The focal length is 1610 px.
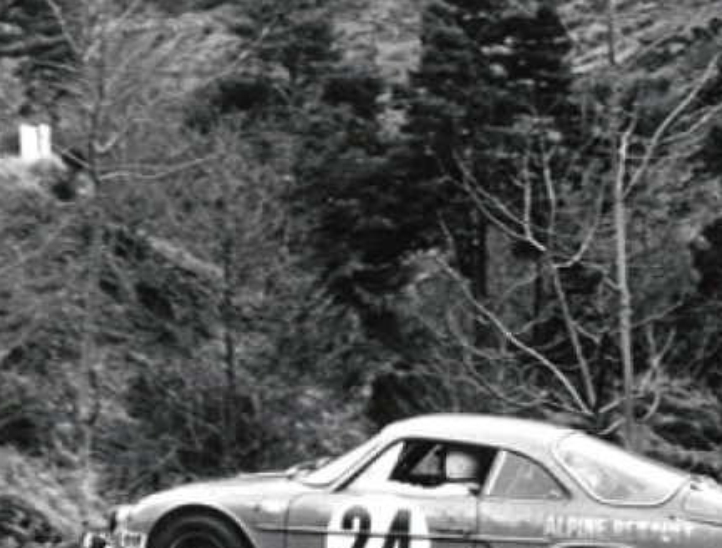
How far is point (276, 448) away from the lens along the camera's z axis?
118 ft

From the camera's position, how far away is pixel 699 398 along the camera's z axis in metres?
39.5

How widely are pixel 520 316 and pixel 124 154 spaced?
1499cm

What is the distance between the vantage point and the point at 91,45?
1719cm

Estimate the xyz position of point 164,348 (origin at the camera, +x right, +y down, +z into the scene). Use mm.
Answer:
(-4772, 1808, 39106)

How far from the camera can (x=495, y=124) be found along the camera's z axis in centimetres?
4722

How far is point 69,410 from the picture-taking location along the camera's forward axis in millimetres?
33215

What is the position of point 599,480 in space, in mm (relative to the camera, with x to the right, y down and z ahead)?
(1462, 1266, 9832)

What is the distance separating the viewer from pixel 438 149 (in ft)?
157

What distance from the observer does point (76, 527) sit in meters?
12.9

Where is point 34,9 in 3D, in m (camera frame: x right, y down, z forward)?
(-8.03, -6.51, 39.79)

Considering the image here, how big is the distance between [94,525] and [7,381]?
22.3m

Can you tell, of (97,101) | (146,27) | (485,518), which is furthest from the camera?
(146,27)

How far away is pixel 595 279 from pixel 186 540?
31.6 m

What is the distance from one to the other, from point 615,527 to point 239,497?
2.36 m

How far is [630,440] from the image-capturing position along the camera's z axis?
15.9 metres

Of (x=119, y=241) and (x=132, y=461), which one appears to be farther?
(x=119, y=241)

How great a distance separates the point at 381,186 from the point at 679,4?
112ft

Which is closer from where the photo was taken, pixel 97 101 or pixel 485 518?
pixel 485 518

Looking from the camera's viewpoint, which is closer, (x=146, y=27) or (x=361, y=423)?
(x=146, y=27)

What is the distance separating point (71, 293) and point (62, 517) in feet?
69.0

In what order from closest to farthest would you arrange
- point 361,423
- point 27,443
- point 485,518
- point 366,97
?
1. point 485,518
2. point 27,443
3. point 361,423
4. point 366,97

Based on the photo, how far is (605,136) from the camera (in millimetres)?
16457
